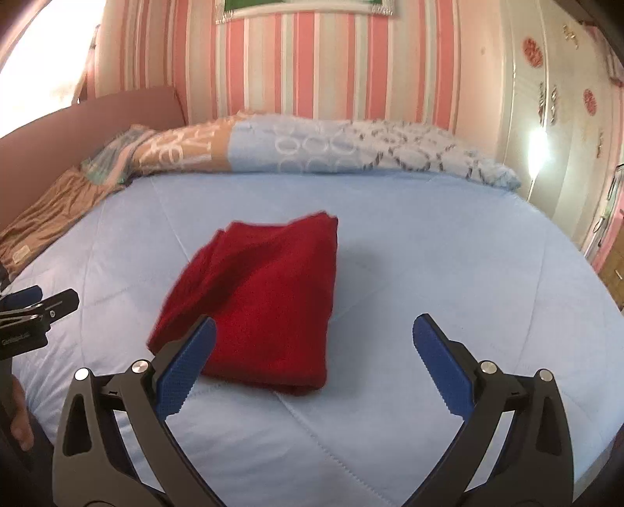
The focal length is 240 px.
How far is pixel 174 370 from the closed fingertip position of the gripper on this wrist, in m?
0.080

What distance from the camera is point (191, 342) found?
83mm

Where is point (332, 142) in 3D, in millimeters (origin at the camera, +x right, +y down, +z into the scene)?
(72, -387, 811)

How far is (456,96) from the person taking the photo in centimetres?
131.0

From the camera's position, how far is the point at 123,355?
0.763ft

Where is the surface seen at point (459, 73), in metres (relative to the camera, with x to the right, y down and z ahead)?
(1.112, -1.334, 1.187)

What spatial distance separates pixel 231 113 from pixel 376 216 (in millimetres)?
1631

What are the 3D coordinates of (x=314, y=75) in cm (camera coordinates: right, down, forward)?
(1.1, -124.9, 139.7)

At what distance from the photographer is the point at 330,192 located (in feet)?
2.287

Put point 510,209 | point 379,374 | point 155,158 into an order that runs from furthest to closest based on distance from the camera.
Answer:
point 155,158, point 510,209, point 379,374

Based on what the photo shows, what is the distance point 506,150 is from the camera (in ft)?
3.220

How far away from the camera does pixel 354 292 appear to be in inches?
14.15

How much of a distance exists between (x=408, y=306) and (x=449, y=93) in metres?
1.845

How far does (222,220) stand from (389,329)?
0.443m

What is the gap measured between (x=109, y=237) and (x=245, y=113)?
131.2cm

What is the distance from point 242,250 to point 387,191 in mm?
545

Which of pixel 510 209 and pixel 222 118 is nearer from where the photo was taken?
pixel 510 209

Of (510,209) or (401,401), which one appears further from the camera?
(510,209)

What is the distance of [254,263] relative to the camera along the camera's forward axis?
312 mm

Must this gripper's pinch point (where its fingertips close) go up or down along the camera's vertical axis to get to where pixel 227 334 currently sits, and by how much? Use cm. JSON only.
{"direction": "down", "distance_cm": 5.5}

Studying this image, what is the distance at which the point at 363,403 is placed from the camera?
21.5 centimetres

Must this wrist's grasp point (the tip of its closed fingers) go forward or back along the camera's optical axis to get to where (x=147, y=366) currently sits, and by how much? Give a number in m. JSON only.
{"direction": "back", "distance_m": 0.067}

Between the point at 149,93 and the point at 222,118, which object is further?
the point at 222,118

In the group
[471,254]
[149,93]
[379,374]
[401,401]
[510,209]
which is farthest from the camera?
[149,93]

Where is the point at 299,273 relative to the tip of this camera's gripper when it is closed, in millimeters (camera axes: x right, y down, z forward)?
(-16, -7, 156)

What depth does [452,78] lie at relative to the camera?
1.242 meters

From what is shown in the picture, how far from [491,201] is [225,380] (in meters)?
0.948
